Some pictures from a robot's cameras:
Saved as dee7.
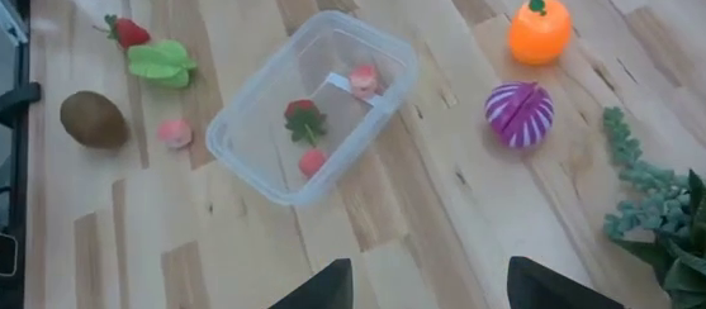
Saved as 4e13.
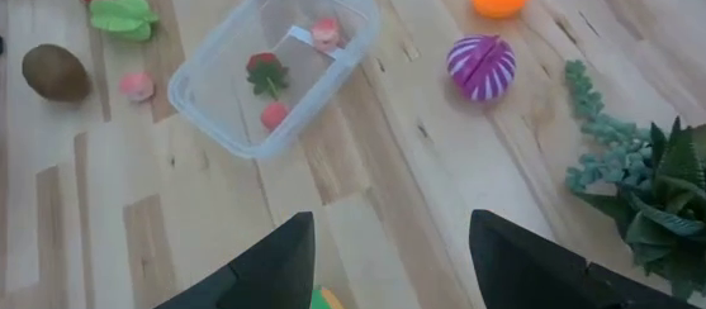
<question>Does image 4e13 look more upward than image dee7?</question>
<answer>no</answer>
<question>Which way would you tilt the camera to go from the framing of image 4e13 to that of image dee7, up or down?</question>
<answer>up</answer>
